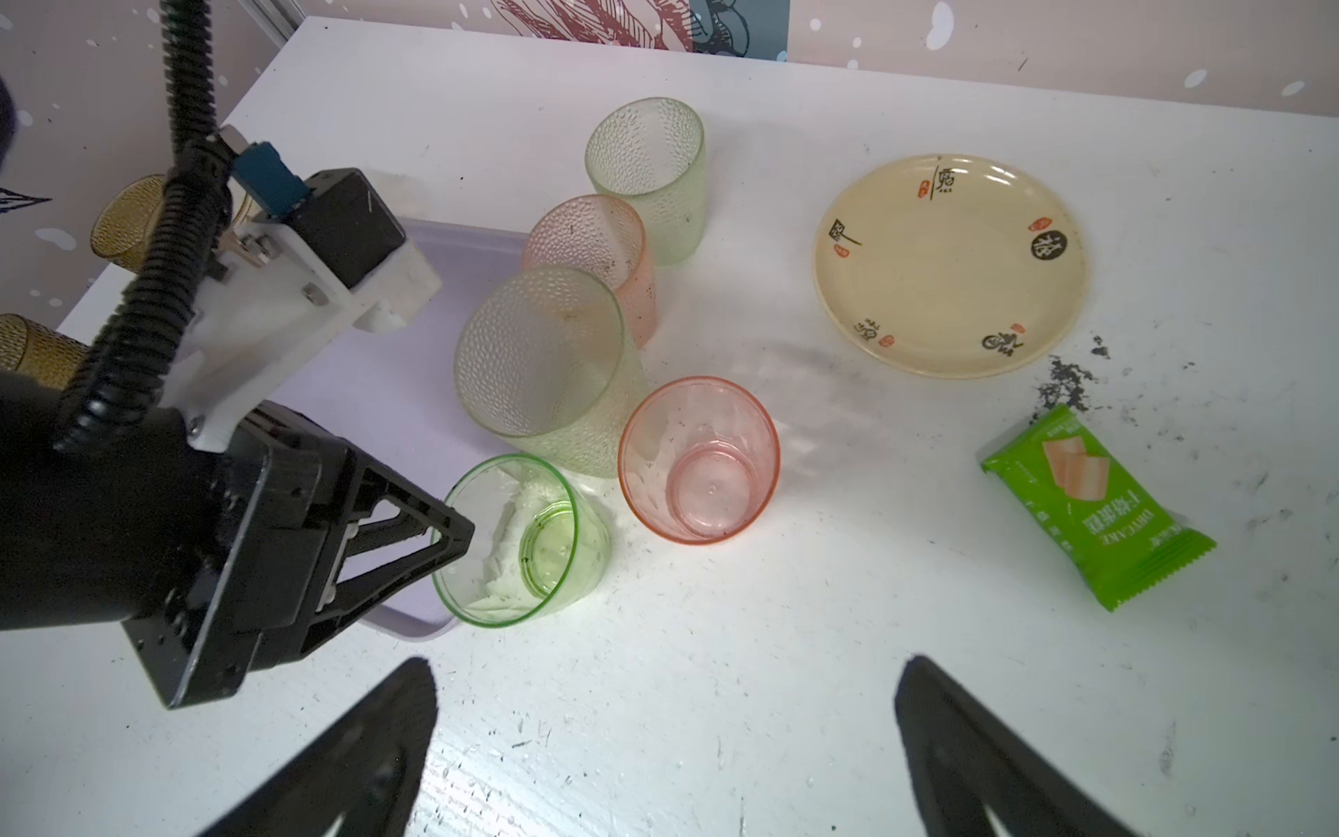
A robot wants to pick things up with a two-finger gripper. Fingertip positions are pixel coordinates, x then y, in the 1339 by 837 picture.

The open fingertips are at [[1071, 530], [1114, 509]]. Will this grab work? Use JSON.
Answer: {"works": false, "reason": "too_narrow"}

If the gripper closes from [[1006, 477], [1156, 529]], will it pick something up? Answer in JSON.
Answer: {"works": false, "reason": "too_narrow"}

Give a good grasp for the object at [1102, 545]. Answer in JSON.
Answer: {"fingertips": [[1024, 538], [1131, 467]]}

